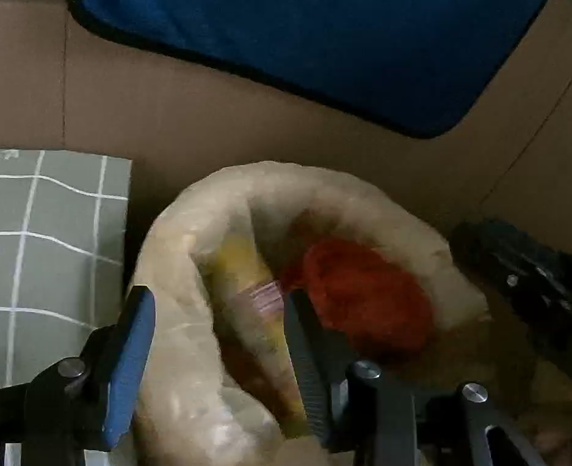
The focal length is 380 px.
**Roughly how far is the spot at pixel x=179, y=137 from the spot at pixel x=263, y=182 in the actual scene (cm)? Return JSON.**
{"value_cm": 7.2}

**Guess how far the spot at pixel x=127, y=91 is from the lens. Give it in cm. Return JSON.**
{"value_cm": 21.7}

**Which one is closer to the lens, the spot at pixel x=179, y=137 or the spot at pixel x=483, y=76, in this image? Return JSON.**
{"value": "spot at pixel x=179, y=137"}

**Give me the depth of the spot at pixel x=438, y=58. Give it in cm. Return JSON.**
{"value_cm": 26.9}

